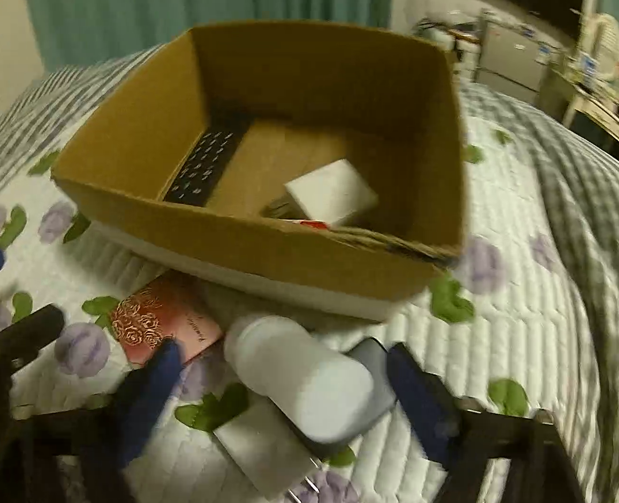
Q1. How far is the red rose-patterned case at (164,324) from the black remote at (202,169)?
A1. 5in

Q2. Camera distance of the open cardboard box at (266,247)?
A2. 4in

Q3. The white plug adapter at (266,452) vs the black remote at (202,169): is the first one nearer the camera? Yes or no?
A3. yes

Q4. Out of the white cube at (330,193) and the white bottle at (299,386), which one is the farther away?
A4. the white cube

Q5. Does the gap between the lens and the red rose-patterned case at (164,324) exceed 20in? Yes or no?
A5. no

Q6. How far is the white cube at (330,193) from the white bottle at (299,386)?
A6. 5in

